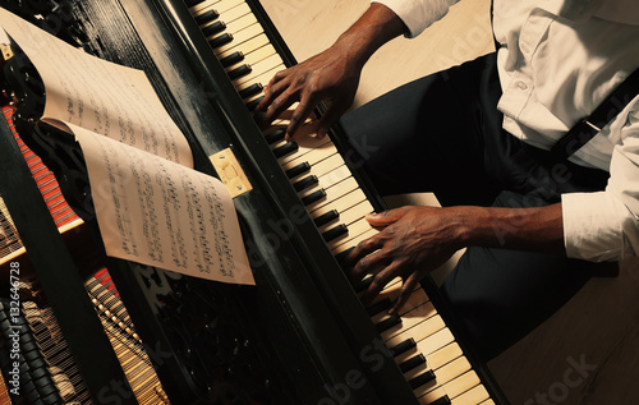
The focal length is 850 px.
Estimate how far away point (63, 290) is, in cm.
100.1
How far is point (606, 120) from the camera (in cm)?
122.8
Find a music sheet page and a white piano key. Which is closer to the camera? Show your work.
Music sheet page: at (164, 212), depth ≈ 105.5 cm
White piano key: at (417, 331), depth ≈ 122.7 cm
Comparison: 105.5 < 122.7
Closer to the camera: music sheet page
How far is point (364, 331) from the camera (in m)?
1.167
